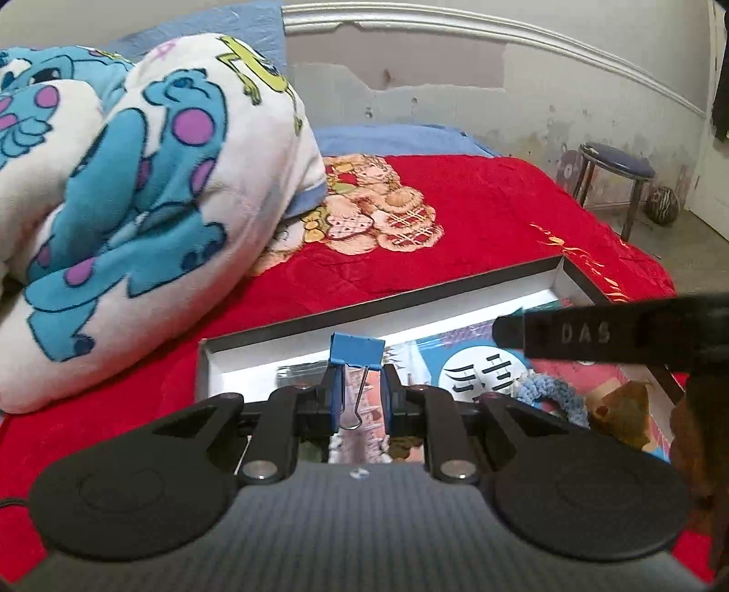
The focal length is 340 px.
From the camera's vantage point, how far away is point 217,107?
22.7 cm

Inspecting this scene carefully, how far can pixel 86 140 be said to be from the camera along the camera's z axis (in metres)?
0.214

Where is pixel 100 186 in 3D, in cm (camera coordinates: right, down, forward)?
(-19.2, -7.6, 18.9)

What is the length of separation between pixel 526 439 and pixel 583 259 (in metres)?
0.342

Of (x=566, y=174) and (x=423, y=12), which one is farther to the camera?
(x=566, y=174)

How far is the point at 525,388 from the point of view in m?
0.202

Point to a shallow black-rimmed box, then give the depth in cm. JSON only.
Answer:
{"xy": [378, 303], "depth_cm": 24.8}

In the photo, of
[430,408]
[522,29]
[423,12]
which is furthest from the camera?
[522,29]

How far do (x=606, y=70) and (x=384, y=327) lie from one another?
1.596m

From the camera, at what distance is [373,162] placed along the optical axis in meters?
0.537

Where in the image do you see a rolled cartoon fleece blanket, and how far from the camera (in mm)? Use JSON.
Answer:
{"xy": [136, 195], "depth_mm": 203}

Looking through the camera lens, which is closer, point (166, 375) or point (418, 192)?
point (166, 375)

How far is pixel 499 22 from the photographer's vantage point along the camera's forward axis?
0.792m

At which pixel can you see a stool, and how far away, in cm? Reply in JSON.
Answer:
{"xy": [611, 168], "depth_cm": 80.1}

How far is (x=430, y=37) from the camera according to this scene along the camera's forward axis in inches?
31.68

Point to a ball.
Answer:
(662, 205)

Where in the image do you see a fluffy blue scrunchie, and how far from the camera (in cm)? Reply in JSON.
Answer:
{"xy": [549, 392], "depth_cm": 20.1}

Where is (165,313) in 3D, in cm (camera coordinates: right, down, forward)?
(-15.2, 1.8, 23.4)

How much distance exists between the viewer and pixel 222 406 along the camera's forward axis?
8.6 cm

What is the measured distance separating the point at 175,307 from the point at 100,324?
65mm

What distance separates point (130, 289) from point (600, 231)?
57.0cm

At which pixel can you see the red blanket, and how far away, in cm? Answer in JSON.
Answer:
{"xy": [478, 227], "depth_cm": 38.5}

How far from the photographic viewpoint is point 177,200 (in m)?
0.211
